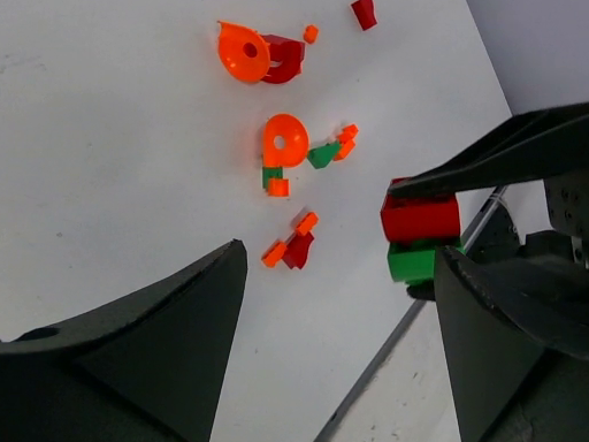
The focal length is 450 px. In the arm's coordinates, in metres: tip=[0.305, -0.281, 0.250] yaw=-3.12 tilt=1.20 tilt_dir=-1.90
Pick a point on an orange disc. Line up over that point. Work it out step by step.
Orange disc: at (244, 52)
Going straight down, the gripper lands at: (130, 263)
Error right in the image ≈ 0.069 m
Error up in the image ≈ 0.182 m
Image right, in the arm's axes = (cos(yaw), sin(yaw)) = (cos(-3.12), sin(-3.12)) = (-1.000, -0.022)
Image up, in the arm's axes = (-sin(yaw), cos(yaw)) = (0.022, -1.000)
Move = error right · image right + error up · image up = 0.069 · (-1.000, -0.022) + 0.182 · (0.022, -1.000) = (-0.065, -0.184) m
New position = tip + move = (0.305, -0.281) + (-0.065, -0.184) = (0.240, -0.465) m
Length of the move = √((-0.065)² + (-0.184)²) = 0.195 m
Lined up already (within 0.02 m)? 0.195 ≥ 0.02, so no
